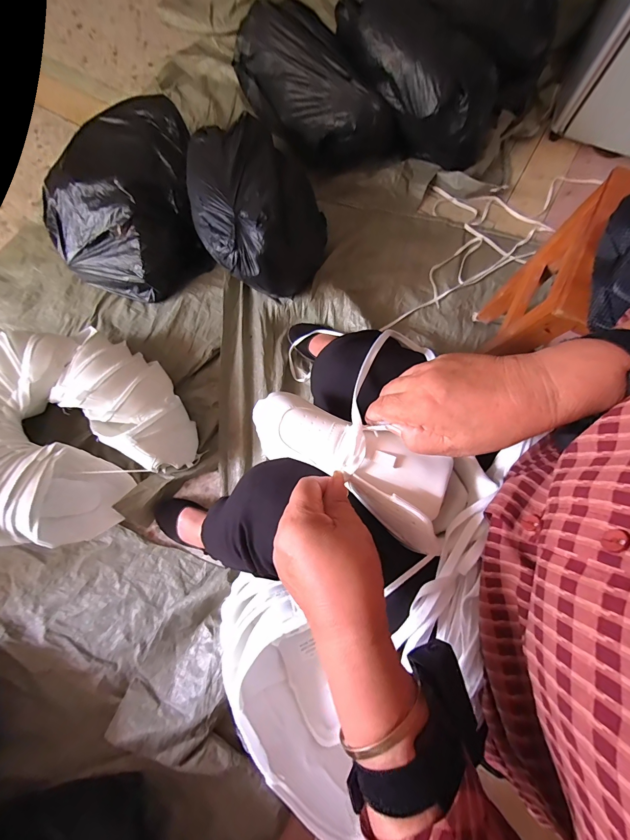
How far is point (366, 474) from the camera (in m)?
0.29
